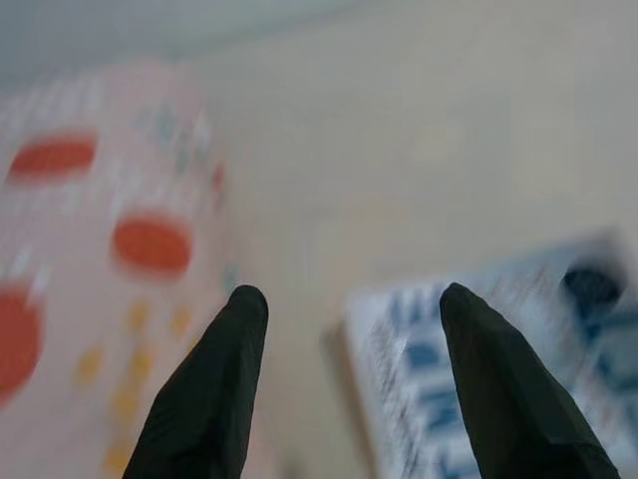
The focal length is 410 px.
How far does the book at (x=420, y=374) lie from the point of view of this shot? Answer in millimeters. 269
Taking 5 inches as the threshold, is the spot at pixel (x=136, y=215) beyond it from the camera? Yes
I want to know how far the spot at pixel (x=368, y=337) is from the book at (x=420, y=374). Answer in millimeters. 42
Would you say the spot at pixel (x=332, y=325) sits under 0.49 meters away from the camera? Yes
